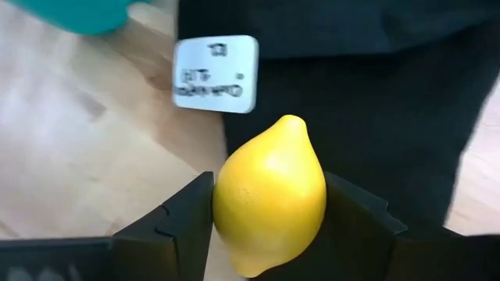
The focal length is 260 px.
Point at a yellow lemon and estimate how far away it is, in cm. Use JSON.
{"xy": [269, 191], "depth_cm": 8.4}
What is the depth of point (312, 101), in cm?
12.1
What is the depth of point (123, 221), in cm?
13.9
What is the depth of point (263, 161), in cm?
8.7
